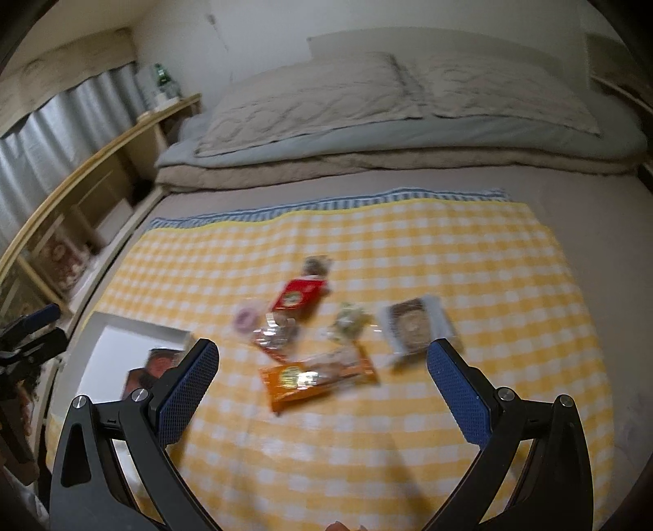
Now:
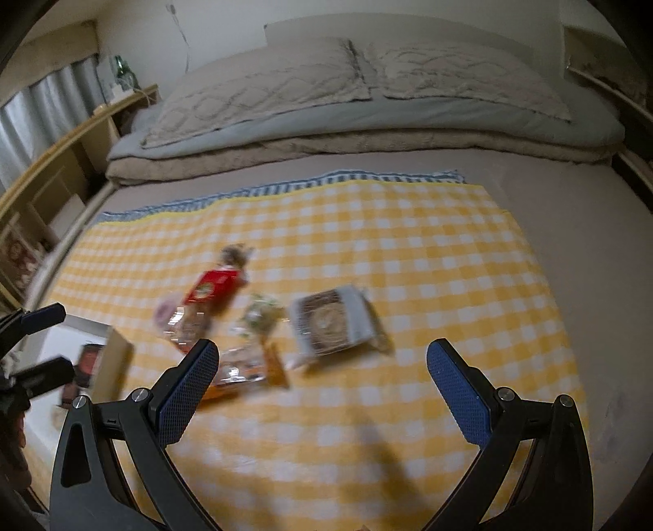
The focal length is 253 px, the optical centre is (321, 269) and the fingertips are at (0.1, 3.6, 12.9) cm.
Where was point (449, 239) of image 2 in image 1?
[503, 254]
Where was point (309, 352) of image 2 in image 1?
[403, 352]
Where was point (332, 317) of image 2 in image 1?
[418, 321]
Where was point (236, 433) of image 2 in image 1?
[328, 427]
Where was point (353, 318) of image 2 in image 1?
[435, 322]
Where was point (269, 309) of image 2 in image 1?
[359, 315]
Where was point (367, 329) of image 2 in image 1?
[446, 332]
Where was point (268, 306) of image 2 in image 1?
[358, 313]
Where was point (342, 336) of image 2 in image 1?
[427, 338]
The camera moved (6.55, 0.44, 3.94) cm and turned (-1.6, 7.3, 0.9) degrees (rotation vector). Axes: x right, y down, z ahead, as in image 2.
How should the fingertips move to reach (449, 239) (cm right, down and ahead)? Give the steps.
In image 1: (503, 254)
Lens distortion: too large to triangulate
Depth ≈ 31.6 cm
Right of the camera ≈ 17.9 cm
Down from the camera ≈ -4.1 cm
Offset = (right, down, depth) − fingertips = (17.9, -4.1, 31.6) − (0.1, 3.6, 12.9) = (17.8, -7.7, 18.7) cm
If I closed now, would that point be between the fingertips? no
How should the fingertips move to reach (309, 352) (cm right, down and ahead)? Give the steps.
In image 1: (403, 352)
Lens distortion: too large to triangulate
Depth ≈ 22.4 cm
Right of the camera ≈ -1.1 cm
Down from the camera ≈ 7.6 cm
Offset = (right, down, depth) − fingertips = (-1.1, 7.6, 22.4) − (0.1, 3.6, 12.9) = (-1.2, 4.0, 9.5) cm
If I closed now, would that point be between the fingertips? no
